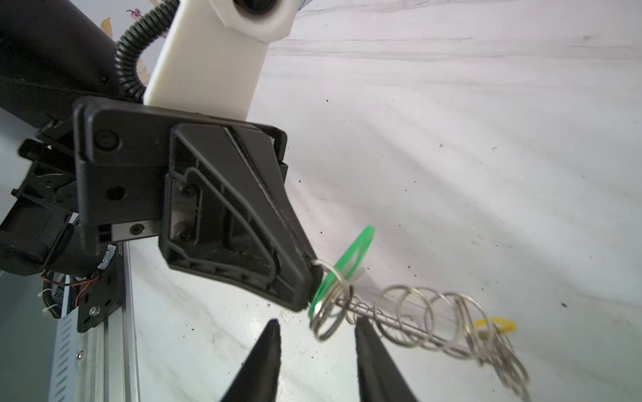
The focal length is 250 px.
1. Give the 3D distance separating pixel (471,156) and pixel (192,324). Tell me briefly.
Around 35.7 cm, point to point.
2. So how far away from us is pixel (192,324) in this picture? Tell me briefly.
Roughly 28.4 cm from the viewpoint.
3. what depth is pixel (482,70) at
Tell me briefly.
Estimated at 31.0 cm.
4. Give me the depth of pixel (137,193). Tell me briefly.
The camera is 10.7 cm from pixel (137,193).
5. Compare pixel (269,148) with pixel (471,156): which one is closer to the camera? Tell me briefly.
Pixel (269,148), I think.
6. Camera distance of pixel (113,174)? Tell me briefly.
I'd say 9.8 cm.
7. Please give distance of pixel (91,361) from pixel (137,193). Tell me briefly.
It comes to 34.6 cm.
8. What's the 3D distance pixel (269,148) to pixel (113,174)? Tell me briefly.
They're about 6.4 cm apart.
